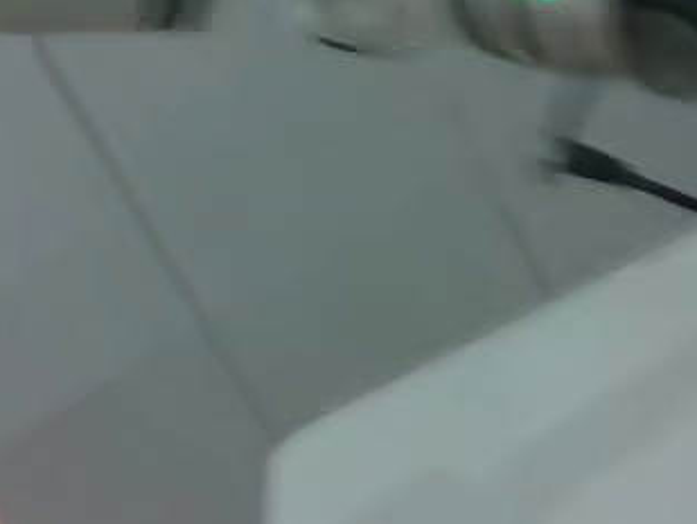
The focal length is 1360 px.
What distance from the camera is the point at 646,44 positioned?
0.36m

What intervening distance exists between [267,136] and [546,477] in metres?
0.98

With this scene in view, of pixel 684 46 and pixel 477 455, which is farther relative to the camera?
pixel 477 455

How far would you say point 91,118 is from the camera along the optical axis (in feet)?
4.89

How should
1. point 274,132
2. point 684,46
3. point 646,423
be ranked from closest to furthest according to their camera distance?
1. point 684,46
2. point 646,423
3. point 274,132

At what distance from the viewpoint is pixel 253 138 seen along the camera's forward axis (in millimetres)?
1479

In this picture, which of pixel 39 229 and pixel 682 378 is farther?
pixel 39 229

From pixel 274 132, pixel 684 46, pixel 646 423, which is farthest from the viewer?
pixel 274 132

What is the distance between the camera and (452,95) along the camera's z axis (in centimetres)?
144.7

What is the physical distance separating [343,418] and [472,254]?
2.655 ft

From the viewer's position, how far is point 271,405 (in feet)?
5.08

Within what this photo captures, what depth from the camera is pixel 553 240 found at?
1.47 m

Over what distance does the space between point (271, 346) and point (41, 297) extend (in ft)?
0.87

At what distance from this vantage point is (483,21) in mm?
401

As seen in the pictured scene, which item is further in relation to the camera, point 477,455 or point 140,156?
point 140,156

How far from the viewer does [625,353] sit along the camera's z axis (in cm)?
61.0

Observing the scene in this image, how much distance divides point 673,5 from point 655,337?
28.8cm

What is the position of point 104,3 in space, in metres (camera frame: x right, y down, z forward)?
(-0.078, -0.082, 0.439)

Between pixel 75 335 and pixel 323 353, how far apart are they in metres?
0.28

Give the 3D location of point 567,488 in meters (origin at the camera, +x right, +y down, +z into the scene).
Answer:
(0.083, 0.087, 0.519)

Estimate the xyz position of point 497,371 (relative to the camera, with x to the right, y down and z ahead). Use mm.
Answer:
(72, 53, 656)

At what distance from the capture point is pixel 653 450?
51.9 centimetres

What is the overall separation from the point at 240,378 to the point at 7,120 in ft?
1.25
